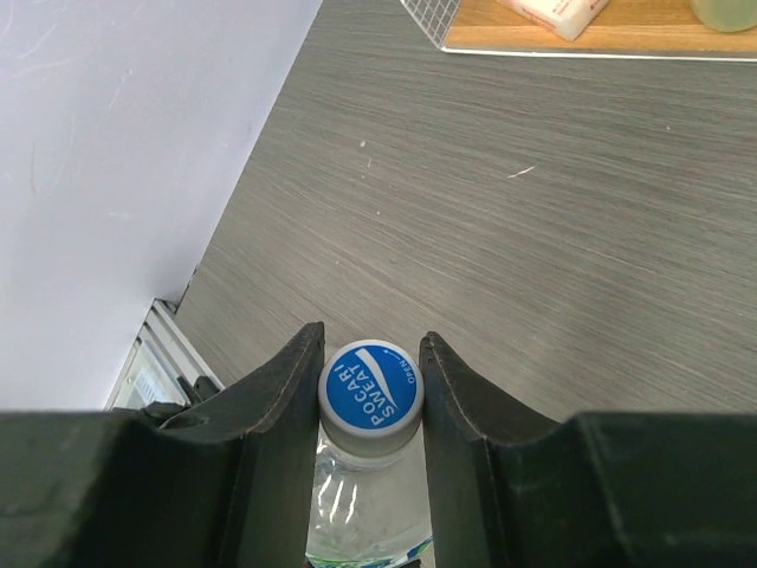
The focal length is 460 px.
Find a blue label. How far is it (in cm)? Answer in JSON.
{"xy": [371, 389], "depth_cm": 13.0}
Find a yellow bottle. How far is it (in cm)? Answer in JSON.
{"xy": [735, 18], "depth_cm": 30.6}
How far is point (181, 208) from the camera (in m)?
0.722
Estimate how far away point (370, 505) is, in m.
0.158
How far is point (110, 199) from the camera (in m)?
0.653
